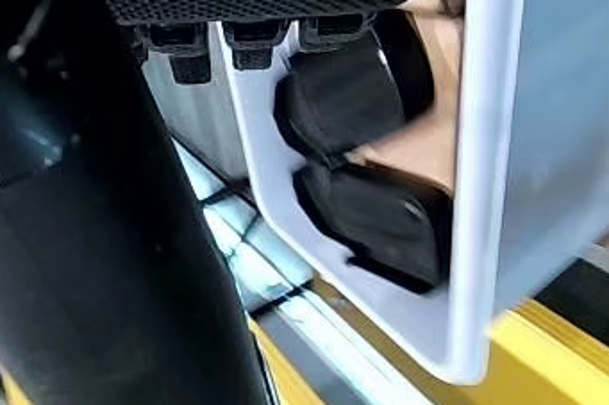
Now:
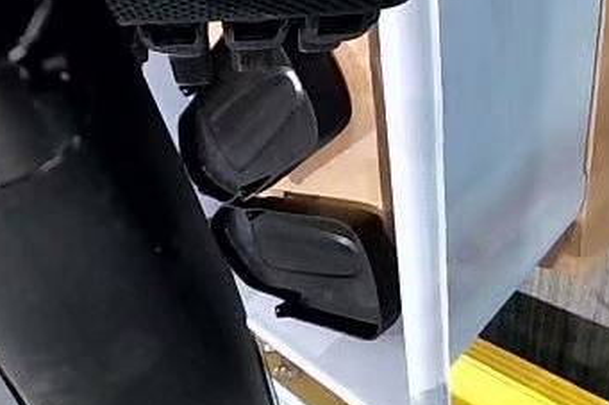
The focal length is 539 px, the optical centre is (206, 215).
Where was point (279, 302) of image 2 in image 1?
[348, 253]
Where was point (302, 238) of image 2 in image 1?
[376, 203]
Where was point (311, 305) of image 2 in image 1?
[376, 259]
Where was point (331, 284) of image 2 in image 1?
[395, 243]
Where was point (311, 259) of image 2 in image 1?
[381, 222]
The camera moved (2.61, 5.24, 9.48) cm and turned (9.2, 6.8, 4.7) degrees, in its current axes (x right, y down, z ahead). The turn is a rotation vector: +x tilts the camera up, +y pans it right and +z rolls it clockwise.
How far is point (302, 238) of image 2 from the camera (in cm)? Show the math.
Same point in image 1: (376, 203)
Lens distortion: small
Without the rotation = (376, 203) rotated by (-9.2, -6.8, -4.7) degrees = (311, 278)
Disparity in y = 278 − 238 = 40 px
Pixels from centre = 278 − 215 = 63 px
Depth = (focal length × move down − pixels from centre × move ahead) / disparity = (539 × 5.24 − 63 × 9.48) / 40 = (2824.36 − 597.24) / 40 = 2227.12 / 40 = 55.7 cm
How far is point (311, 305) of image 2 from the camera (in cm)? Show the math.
Same point in image 1: (376, 259)
Lens distortion: small
Without the rotation = (376, 259) rotated by (-9.2, -6.8, -4.7) degrees = (318, 334)
Disparity in y = 334 − 305 = 29 px
Pixels from centre = 334 − 215 = 119 px
Depth = (focal length × move down − pixels from centre × move ahead) / disparity = (539 × 5.24 − 119 × 9.48) / 29 = (2824.36 − 1128.12) / 29 = 1696.24 / 29 = 58.5 cm
